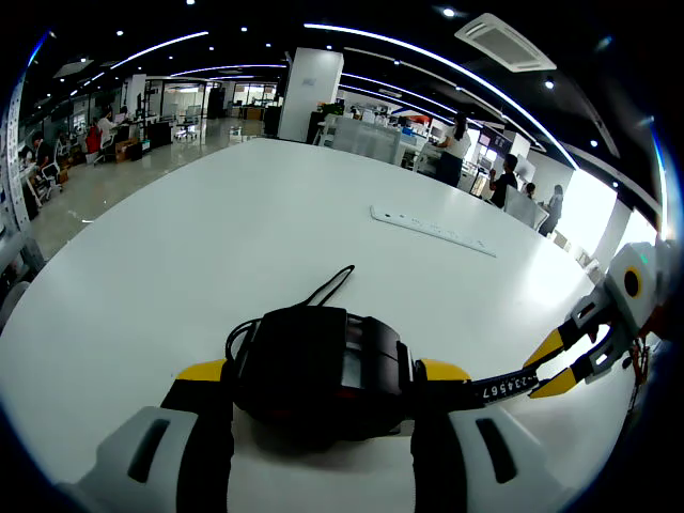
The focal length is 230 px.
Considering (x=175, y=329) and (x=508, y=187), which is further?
(x=508, y=187)

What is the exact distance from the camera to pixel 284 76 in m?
4.07

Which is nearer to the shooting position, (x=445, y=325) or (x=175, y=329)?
(x=175, y=329)

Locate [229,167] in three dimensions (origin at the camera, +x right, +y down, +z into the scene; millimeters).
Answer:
(-242, -217, 452)

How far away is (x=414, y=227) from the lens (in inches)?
15.40

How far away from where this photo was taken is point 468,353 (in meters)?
0.19

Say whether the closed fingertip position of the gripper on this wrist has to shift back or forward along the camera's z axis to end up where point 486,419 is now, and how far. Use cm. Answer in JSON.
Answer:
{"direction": "back", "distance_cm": 6.5}

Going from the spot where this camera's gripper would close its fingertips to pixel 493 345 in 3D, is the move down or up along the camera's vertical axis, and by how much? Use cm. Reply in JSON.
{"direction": "down", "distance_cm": 3.8}

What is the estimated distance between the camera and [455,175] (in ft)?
8.17

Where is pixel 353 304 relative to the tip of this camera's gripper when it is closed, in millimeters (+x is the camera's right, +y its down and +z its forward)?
(15, -18, 96)

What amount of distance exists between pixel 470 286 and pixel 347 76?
688.6 centimetres

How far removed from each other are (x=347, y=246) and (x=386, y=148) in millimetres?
1370

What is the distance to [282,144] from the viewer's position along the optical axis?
76.1 centimetres

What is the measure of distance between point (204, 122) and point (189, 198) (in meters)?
5.96

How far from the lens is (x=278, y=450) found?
3.84 inches

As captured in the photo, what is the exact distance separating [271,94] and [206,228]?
6.42 metres

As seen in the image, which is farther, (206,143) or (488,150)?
(206,143)

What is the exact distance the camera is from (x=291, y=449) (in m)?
0.10

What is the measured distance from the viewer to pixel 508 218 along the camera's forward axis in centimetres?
81.9

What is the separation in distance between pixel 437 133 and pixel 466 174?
9.735ft

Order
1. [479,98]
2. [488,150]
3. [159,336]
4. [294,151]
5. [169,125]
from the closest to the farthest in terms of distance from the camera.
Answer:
[159,336] → [294,151] → [488,150] → [169,125] → [479,98]

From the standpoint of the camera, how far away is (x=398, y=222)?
1.268 feet

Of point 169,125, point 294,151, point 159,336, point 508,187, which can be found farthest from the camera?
point 169,125

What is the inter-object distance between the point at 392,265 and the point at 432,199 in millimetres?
419

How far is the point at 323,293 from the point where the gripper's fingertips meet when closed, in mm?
104

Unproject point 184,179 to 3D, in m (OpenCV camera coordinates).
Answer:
(-0.303, -0.166, 0.364)

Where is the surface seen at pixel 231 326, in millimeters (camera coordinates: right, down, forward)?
(-81, 52, 161)
